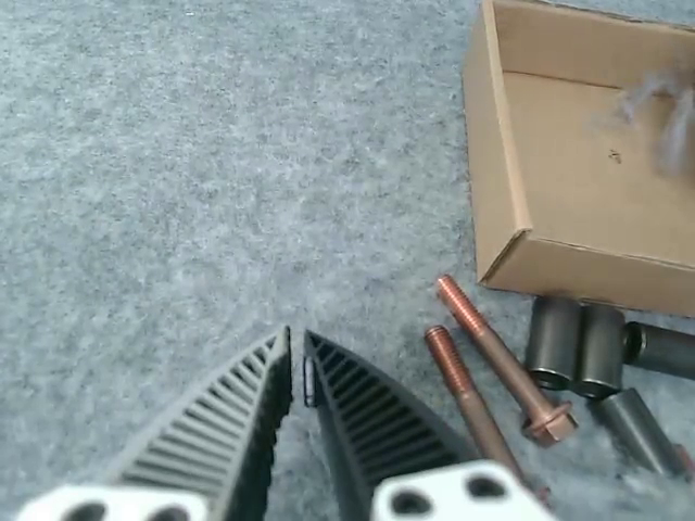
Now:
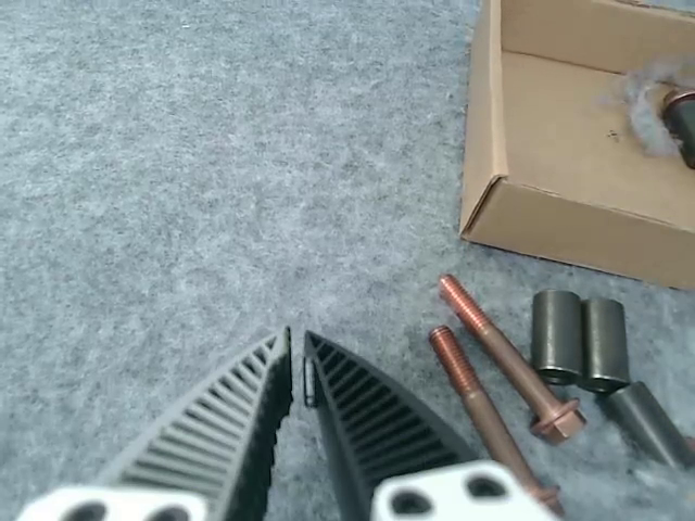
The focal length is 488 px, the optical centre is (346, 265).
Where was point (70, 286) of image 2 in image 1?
[64, 271]
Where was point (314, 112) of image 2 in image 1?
[317, 106]
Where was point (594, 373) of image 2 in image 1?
[586, 378]
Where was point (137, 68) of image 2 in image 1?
[139, 54]
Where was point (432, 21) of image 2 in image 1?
[438, 20]
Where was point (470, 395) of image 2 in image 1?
[464, 395]
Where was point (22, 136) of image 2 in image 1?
[20, 118]
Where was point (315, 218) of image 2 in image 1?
[314, 213]
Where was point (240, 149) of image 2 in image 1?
[241, 140]
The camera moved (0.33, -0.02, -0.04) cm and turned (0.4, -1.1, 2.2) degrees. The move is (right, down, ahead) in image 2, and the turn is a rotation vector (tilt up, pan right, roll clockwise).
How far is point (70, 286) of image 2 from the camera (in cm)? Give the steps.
In image 1: (64, 271)
Lens distortion: small
Without the rotation = (64, 271) rotated by (-0.4, 1.1, -2.2) degrees = (77, 285)
Shift in x = 77 − 70 = 7 px, too small to triangulate
Depth by eye ≈ 20.5 cm
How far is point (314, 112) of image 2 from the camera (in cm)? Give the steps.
In image 1: (317, 106)
Lens distortion: small
Without the rotation = (317, 106) rotated by (-0.4, 1.1, -2.2) degrees = (320, 111)
Shift in x = 320 − 314 = 6 px, too small to triangulate
Depth by eye ≈ 26.4 cm
